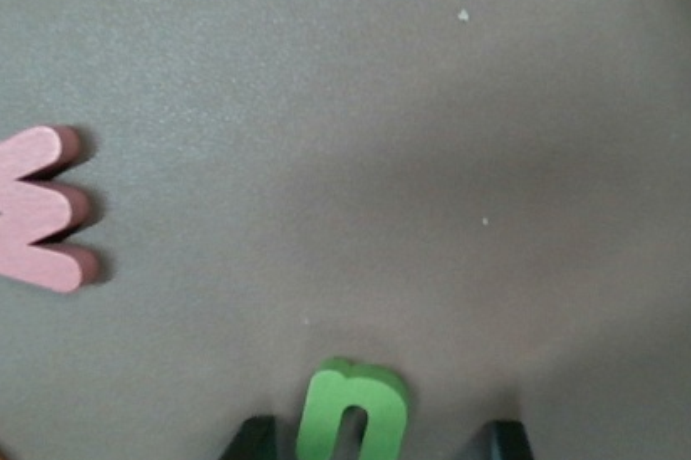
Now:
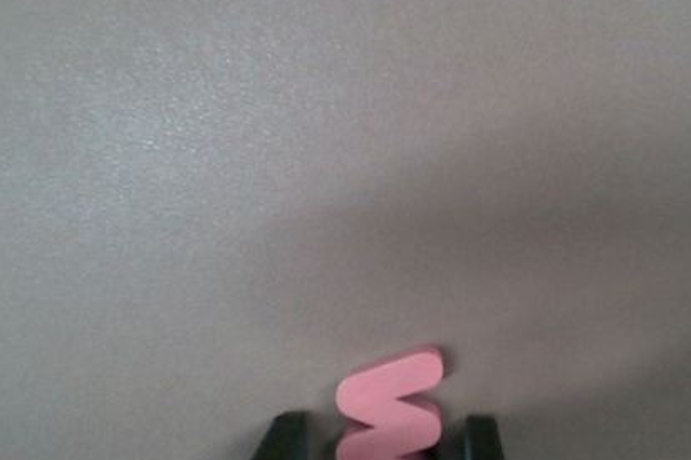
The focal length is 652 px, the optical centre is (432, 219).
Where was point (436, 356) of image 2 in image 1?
[55, 130]
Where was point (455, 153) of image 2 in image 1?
out of view
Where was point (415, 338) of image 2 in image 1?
[48, 121]
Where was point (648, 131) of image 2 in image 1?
out of view
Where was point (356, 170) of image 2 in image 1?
out of view
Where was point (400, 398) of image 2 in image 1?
[31, 183]
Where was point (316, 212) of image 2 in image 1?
out of view
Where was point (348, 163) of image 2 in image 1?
out of view
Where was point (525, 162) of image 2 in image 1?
out of view
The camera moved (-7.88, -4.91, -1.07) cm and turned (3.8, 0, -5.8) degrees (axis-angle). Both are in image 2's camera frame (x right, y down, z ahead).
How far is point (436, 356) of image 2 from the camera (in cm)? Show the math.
Match in image 1: (55, 130)
Lens distortion: small
Without the rotation = (55, 130) rotated by (-3.8, 0, 5.8) degrees = (67, 136)
Disparity in x = 67 − 436 = -369 px
Pixels from centre = 67 − 432 = -365 px
Depth = (focal length × move right − pixels from centre × move ahead) ÷ disparity = (652 × (-7.88) − (-365) × (-1.07)) ÷ (-369) = (-5137.76 − 390.55) ÷ (-369) = -5528.31 ÷ (-369) = 15.0 cm
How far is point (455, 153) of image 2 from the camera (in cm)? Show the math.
Match in image 1: out of view, so can't triangulate
Depth ≈ 15.1 cm
